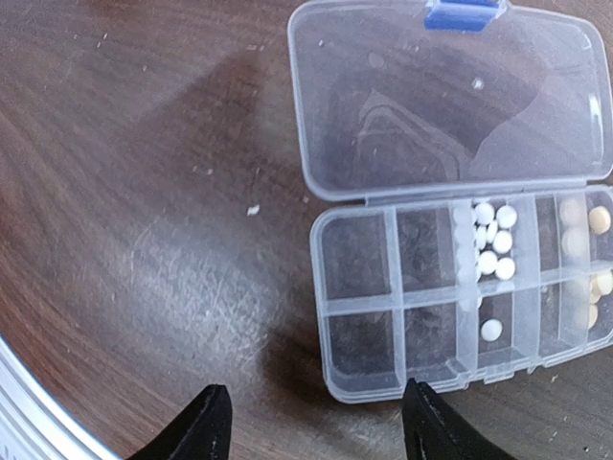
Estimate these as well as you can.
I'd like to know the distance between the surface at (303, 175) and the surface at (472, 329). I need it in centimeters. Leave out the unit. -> 8.5
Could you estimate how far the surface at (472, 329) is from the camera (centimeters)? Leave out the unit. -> 10.6
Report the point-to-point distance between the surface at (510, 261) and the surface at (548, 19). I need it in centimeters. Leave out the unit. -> 12.5
